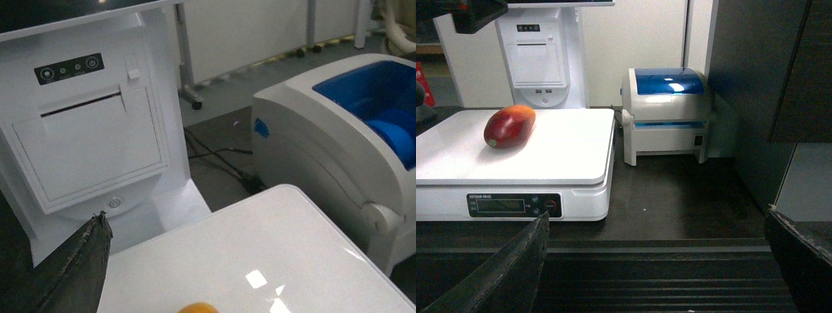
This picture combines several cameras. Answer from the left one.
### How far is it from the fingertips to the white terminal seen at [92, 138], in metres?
approximately 0.267 m

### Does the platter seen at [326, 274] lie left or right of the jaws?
right

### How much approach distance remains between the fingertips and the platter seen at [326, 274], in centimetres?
approximately 14.9 cm

